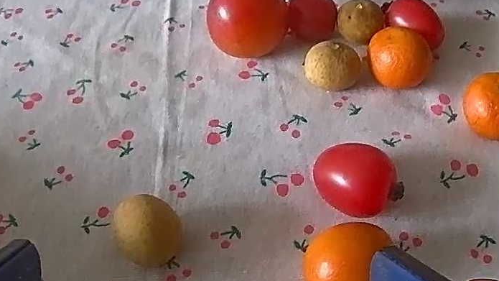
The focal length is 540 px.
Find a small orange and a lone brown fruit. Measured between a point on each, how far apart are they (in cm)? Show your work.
Small orange: pixel (400, 58), depth: about 24.5 cm
Lone brown fruit: pixel (146, 229), depth: about 20.2 cm
Offset in the image plane: about 13.6 cm
Depth offset = 24.5 - 20.2 = 4.3 cm
Total distance = sqrt(offset in the image plane^2 + depth offset^2) = sqrt(13.6^2 + 4.3^2) = 14.3 cm
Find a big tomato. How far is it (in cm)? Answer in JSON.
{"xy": [246, 14], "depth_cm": 26.3}
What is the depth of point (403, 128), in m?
0.246
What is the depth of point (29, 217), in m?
0.234
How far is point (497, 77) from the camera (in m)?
0.227
